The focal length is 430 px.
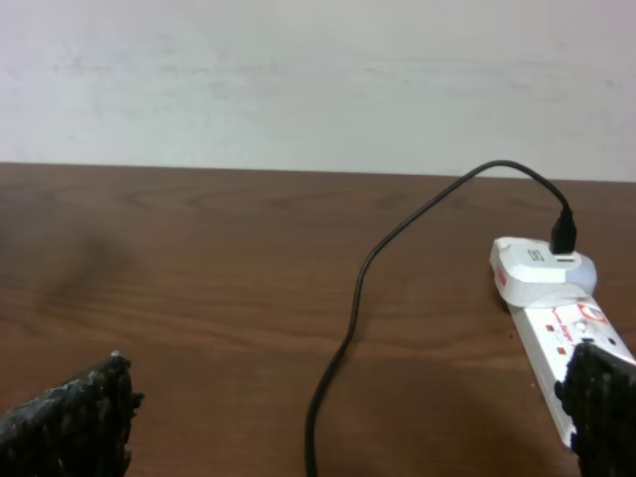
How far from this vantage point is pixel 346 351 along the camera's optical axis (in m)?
0.32

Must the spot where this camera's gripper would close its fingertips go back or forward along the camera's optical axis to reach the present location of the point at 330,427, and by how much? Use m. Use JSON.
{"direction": "forward", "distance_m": 0.174}

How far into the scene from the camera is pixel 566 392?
0.09m

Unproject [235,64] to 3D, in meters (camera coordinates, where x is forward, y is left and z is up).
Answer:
(0.548, 0.104, 0.221)

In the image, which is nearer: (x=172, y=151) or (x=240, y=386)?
(x=240, y=386)

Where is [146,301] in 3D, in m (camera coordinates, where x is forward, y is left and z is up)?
(0.382, 0.149, -0.055)

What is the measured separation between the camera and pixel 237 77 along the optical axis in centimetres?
55.6

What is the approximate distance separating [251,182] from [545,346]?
41.6cm

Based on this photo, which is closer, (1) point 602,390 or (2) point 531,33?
(1) point 602,390

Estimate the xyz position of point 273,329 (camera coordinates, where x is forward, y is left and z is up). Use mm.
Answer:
(346, 35, -72)

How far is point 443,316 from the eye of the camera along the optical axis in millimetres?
350

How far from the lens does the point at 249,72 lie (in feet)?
1.80

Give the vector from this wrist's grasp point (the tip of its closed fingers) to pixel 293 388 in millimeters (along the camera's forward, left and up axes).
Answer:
(200, 21, -68)

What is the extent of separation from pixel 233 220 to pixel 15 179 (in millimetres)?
358

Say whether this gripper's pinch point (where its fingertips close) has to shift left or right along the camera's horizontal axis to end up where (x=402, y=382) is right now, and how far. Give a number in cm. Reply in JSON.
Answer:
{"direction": "right", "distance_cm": 5.4}

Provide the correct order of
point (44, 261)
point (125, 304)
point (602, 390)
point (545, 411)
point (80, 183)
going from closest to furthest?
point (602, 390) < point (545, 411) < point (125, 304) < point (44, 261) < point (80, 183)

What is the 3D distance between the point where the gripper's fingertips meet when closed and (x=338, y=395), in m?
0.21

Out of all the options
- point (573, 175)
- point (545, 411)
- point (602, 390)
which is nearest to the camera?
point (602, 390)

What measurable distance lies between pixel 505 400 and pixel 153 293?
0.30m

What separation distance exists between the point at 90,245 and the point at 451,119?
44.7cm

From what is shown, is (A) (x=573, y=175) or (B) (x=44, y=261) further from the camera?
(A) (x=573, y=175)

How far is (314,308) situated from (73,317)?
203 millimetres

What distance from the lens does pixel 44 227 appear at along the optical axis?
50.4 cm

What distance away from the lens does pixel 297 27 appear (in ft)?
1.69

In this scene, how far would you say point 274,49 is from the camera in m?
0.53

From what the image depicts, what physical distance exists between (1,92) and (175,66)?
0.27 m

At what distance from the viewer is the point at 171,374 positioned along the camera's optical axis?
1.025 ft
